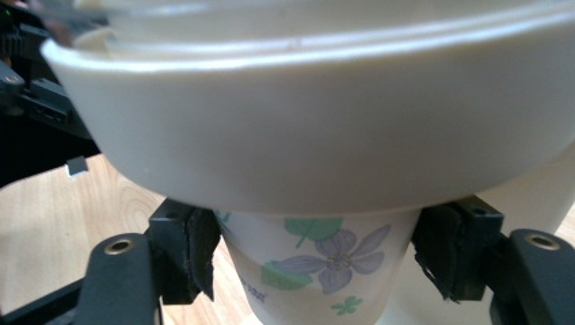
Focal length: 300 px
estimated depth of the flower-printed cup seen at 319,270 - 6.2 centimeters
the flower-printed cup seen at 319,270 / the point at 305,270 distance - 0.3 centimeters
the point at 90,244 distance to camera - 26.7 centimeters
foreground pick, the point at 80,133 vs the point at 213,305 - The point at 80,133
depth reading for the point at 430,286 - 13.3 centimeters
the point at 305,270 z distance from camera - 6.2 centimeters
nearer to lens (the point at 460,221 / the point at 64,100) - The point at 460,221
